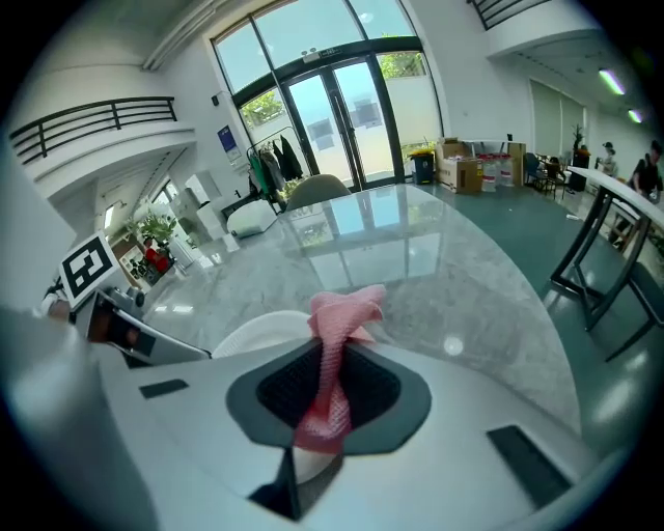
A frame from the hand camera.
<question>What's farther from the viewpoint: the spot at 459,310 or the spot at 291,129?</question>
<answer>The spot at 291,129</answer>
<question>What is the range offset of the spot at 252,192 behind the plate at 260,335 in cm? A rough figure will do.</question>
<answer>244 centimetres</answer>
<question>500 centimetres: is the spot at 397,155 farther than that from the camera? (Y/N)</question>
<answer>N</answer>
